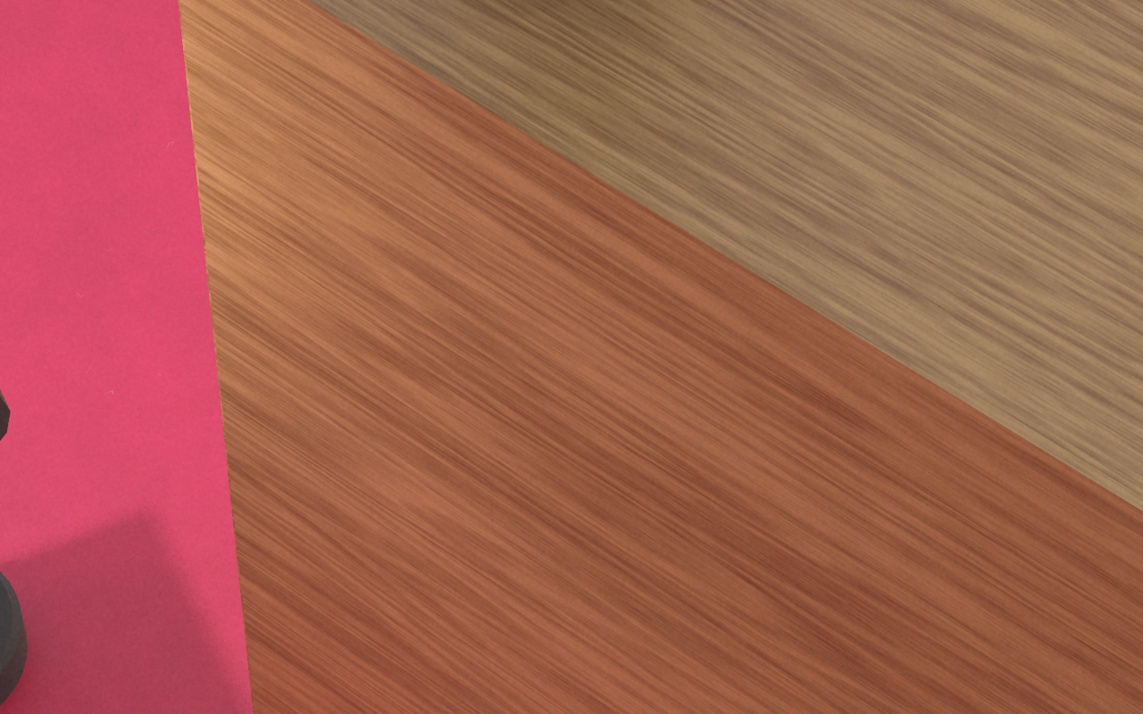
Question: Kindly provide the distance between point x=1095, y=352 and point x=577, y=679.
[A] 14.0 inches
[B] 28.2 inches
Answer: A

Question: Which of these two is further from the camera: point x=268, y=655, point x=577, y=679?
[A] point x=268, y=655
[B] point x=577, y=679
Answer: A

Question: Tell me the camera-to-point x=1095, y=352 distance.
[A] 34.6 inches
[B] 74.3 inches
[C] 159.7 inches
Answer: A

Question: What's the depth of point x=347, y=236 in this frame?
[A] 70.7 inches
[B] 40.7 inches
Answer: B

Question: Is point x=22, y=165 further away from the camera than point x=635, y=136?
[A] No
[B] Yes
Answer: B

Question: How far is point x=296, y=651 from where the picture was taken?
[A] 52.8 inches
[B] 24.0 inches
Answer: A

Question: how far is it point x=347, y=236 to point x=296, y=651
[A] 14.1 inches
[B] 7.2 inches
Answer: A

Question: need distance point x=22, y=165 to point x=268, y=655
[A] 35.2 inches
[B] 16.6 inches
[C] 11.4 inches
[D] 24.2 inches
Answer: B

